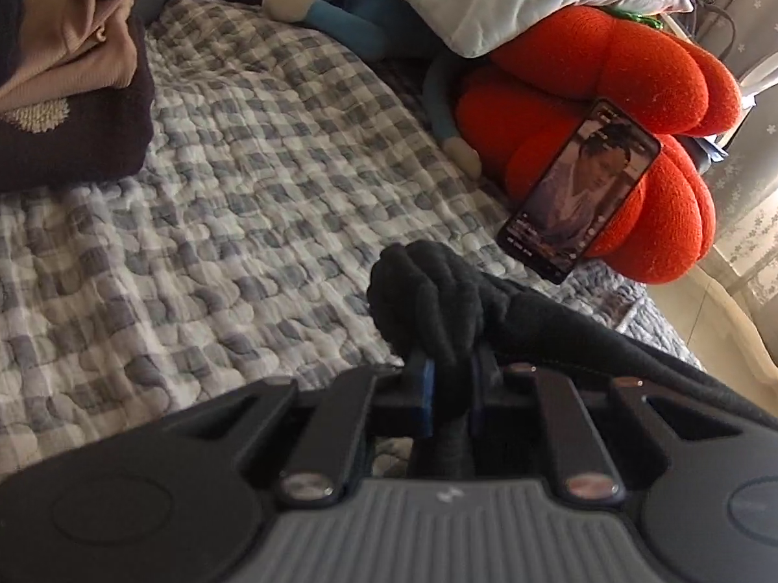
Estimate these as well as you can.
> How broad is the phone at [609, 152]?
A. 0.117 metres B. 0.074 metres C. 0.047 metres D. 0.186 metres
B.
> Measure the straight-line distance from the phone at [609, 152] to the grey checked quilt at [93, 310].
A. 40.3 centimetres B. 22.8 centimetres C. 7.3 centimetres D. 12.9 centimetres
A.
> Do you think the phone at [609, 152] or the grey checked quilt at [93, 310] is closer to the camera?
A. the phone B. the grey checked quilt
B.
